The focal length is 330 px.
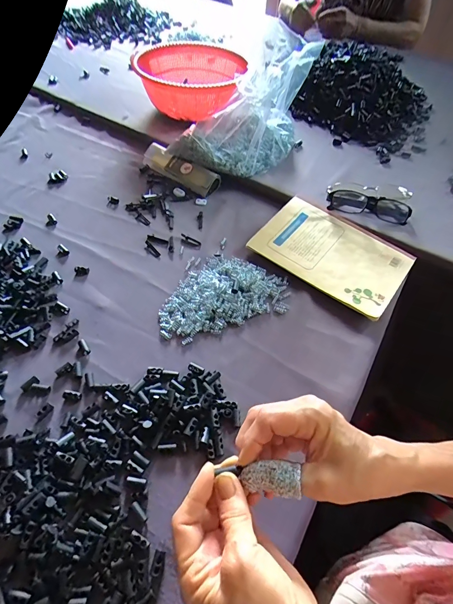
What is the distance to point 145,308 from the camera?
0.425m

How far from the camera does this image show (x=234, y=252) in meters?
0.494

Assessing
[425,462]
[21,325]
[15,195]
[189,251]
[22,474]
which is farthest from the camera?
[15,195]

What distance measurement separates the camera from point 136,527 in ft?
0.934

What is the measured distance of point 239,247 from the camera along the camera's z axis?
50.2 cm

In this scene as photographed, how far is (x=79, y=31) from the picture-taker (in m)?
0.980

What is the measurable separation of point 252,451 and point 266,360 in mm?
156

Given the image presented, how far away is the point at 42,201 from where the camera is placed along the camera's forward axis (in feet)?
1.814

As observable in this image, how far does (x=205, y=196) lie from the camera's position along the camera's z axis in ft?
1.872

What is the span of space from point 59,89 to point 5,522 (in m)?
0.890

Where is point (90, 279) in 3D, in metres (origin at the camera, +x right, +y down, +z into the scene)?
(-0.189, -0.032, 0.451)

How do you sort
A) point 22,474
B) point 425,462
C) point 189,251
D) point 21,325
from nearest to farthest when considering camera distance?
point 425,462, point 22,474, point 21,325, point 189,251

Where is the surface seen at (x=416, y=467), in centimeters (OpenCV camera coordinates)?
(14.3, 12.4, 24.4)

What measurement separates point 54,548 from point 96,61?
108.8cm

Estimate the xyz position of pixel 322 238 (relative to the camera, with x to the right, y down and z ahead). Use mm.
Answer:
(146, -96, 495)

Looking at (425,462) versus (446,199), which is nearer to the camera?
(425,462)

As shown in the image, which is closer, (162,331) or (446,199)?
(162,331)

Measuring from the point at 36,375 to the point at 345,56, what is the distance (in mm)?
902

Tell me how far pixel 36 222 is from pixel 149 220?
0.581ft

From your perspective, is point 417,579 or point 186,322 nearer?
point 417,579

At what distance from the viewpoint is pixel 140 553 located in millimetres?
271

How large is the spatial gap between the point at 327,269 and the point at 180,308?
213 mm

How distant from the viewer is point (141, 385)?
35.5 cm
